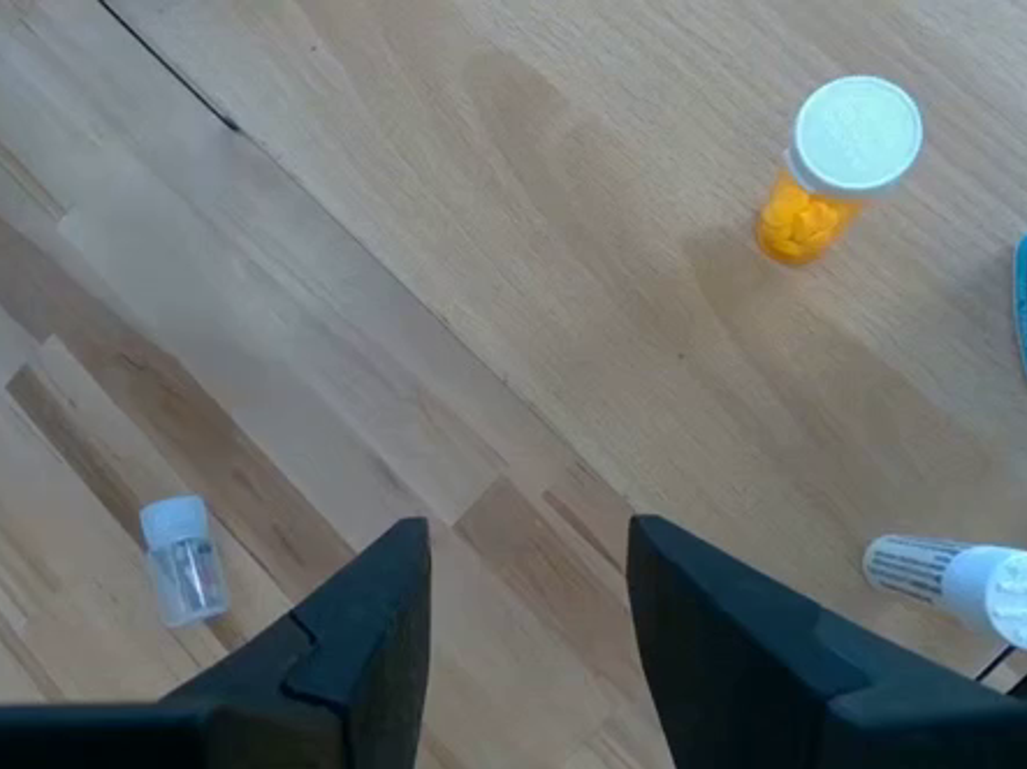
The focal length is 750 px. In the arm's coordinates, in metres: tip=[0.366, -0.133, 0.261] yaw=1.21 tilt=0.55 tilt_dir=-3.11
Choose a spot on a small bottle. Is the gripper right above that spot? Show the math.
Small bottle: at (858, 123)
Spot straight below the gripper: (613, 532)
Offset right in the image: about 0.063 m
Offset up in the image: about 0.091 m
Image right, in the arm's axes = (cos(yaw), sin(yaw)) = (cos(1.21), sin(1.21)) = (0.353, 0.936)
Image up, in the arm's axes = (-sin(yaw), cos(yaw)) = (-0.936, 0.353)
Move = offset right * image right + offset up * image up = 0.063 * (0.353, 0.936) + 0.091 * (-0.936, 0.353) = (-0.063, 0.091) m
New position = tip + move = (0.366, -0.133) + (-0.063, 0.091) = (0.303, -0.042) m
Length of the move = sqrt((-0.063)^2 + 0.091^2) = 0.111 m
Lined up (within 0.02 m)? 0.111 >= 0.02, so no
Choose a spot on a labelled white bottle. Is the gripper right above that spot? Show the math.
Labelled white bottle: at (1014, 591)
Spot straight below the gripper: (613, 532)
Offset right in the image: about 0.081 m
Offset up in the image: about -0.009 m
Image right, in the arm's axes = (cos(yaw), sin(yaw)) = (cos(1.21), sin(1.21)) = (0.353, 0.936)
Image up, in the arm's axes = (-sin(yaw), cos(yaw)) = (-0.936, 0.353)
Move = offset right * image right + offset up * image up = 0.081 * (0.353, 0.936) + (-0.009) * (-0.936, 0.353) = (0.037, 0.073) m
New position = tip + move = (0.366, -0.133) + (0.037, 0.073) = (0.403, -0.060) m
Length of the move = sqrt(0.037^2 + 0.073^2) = 0.082 m
Lined up (within 0.02 m)? 0.082 >= 0.02, so no
